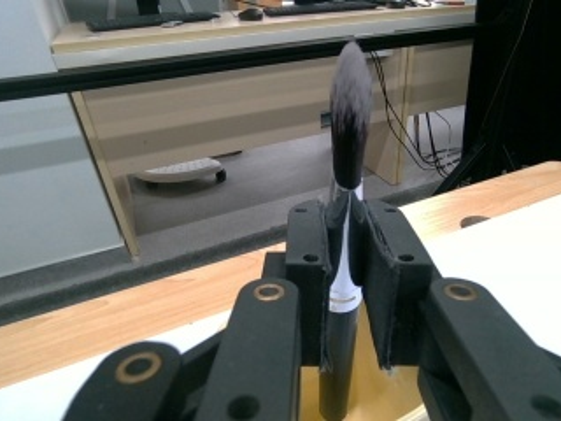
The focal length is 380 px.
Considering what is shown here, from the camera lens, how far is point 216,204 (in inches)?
69.61

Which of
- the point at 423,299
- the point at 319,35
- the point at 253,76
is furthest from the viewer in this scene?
the point at 253,76

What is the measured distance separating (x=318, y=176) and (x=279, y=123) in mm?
538

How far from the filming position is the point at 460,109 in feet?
5.920

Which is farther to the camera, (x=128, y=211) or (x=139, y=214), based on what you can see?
(x=139, y=214)

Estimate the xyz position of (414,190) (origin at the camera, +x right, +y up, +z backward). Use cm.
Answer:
(64.1, 9.6, -177.8)

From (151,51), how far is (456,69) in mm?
1253

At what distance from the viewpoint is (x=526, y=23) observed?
3.855 ft

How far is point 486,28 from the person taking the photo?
1.204 metres

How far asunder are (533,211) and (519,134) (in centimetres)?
119.3

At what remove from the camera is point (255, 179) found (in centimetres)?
194.4

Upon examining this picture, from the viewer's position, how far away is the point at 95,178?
1286 millimetres

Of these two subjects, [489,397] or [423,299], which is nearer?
[489,397]

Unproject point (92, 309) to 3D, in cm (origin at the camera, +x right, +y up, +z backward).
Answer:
(-18.3, -9.7, -38.1)

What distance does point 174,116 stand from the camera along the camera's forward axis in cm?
131.0

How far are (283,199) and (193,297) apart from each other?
4.567ft

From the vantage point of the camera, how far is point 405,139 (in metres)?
1.726
